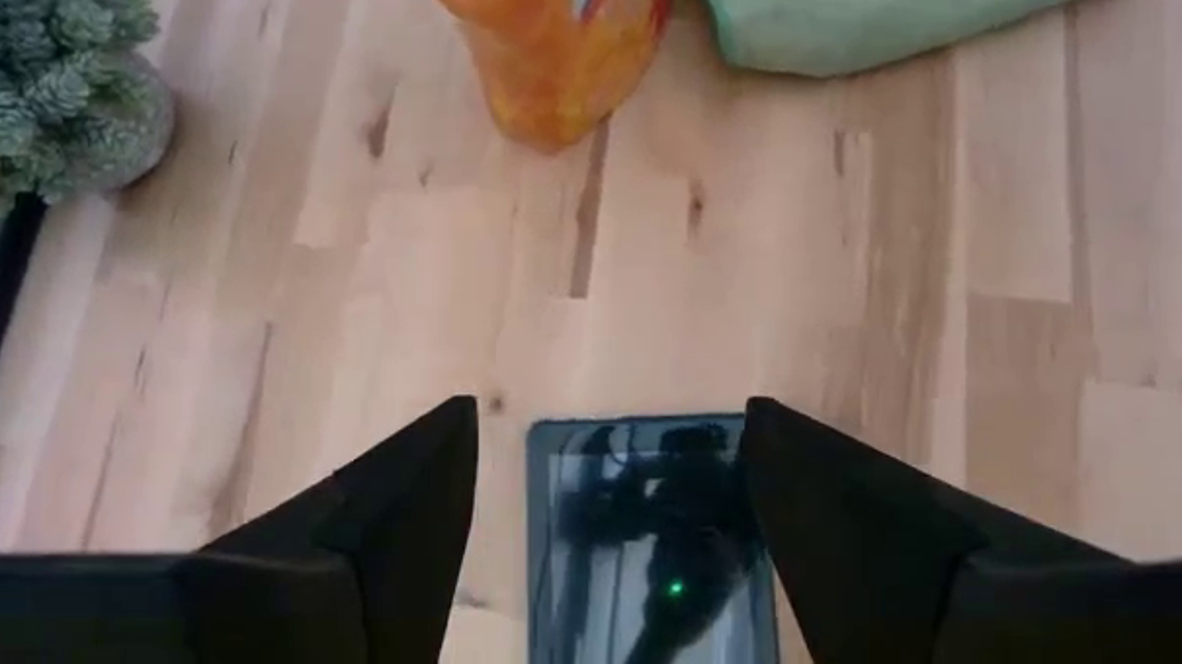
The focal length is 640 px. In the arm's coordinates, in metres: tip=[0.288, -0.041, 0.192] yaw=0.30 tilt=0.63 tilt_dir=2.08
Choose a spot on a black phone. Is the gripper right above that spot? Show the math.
Black phone: pixel (653, 528)
Where the gripper would land: (648, 469)
Error right in the image ~ 0.002 m
Error up in the image ~ -0.029 m
Image right, in the arm's axes = (cos(yaw), sin(yaw)) = (cos(0.30), sin(0.30)) = (0.955, 0.296)
Image up, in the arm's axes = (-sin(yaw), cos(yaw)) = (-0.296, 0.955)
Move = error right * image right + error up * image up = 0.002 * (0.955, 0.296) + (-0.029) * (-0.296, 0.955) = (0.010, -0.027) m
New position = tip + move = (0.288, -0.041) + (0.010, -0.027) = (0.298, -0.068) m
Length of the move = sqrt(0.010**2 + (-0.027)**2) = 0.029 m
Lined up (within 0.02 m)? 0.029 >= 0.02, so no
